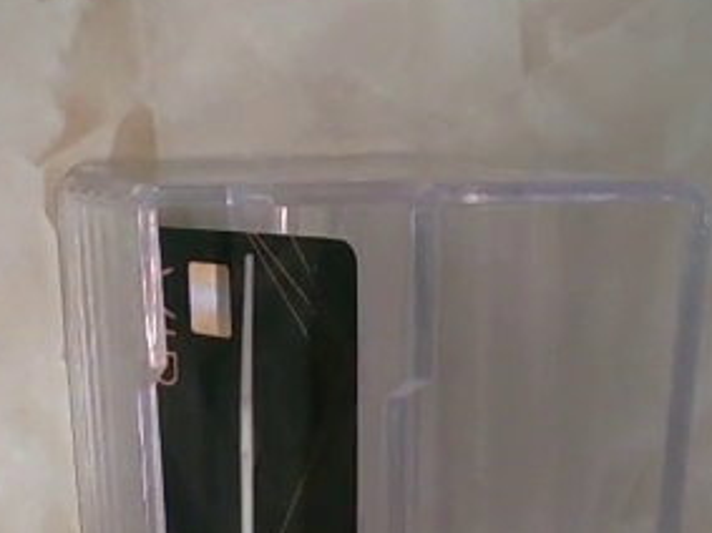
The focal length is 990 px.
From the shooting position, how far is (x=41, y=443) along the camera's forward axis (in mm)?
175

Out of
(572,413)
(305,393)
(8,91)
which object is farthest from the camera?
(572,413)

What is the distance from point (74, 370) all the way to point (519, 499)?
0.286ft

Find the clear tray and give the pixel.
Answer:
(549, 461)

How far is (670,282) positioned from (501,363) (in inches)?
1.32

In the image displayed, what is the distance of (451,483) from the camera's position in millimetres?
187

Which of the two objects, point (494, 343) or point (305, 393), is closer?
point (305, 393)

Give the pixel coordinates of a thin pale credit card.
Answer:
(245,511)

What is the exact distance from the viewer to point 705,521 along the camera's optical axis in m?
0.20

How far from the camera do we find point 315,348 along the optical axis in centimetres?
12.9

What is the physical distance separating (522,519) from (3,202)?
0.369 ft

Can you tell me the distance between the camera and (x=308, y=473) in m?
0.13

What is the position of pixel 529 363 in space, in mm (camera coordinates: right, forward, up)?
(32, 186, -18)

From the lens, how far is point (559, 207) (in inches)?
7.21

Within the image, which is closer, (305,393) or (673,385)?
(305,393)

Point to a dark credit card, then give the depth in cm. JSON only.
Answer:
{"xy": [310, 486], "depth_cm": 12.9}

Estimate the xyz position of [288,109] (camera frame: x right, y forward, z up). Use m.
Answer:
(-0.012, 0.174, 0.026)

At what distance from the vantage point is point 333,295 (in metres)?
0.13

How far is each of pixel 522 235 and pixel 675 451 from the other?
5.2cm

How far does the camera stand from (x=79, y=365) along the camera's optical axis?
0.571ft
